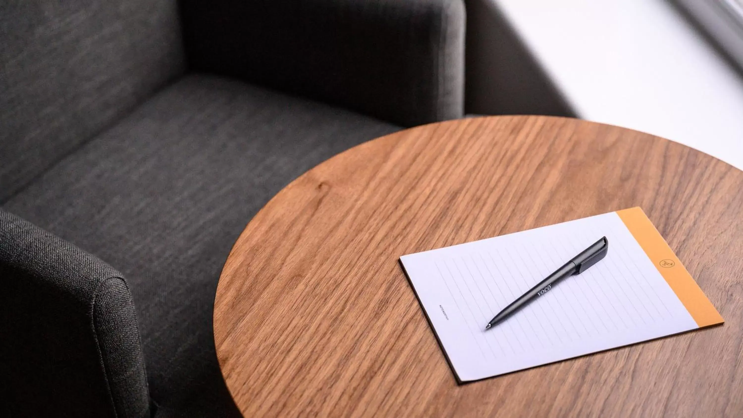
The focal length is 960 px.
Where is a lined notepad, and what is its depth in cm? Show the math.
Pixel: (563, 310)
Opposite edges: (423, 306), (695, 283)
Apparent size = sqrt((695 - 423)^2 + (306 - 283)^2) = 273 px
Real size ≈ 20.6 cm
Depth = focal length * real size / apparent size = 960 * 20.6 / 273 = 72.4 cm
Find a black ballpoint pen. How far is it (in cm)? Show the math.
Pixel: (555, 278)
Opposite edges: (485, 327), (607, 243)
Apparent size = sqrt((607 - 485)^2 + (327 - 243)^2) = 148 px
Real size ≈ 11.4 cm
Depth = focal length * real size / apparent size = 960 * 11.4 / 148 = 73.9 cm
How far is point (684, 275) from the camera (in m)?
0.73
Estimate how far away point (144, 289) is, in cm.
94.0
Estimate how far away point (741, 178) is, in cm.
79.9
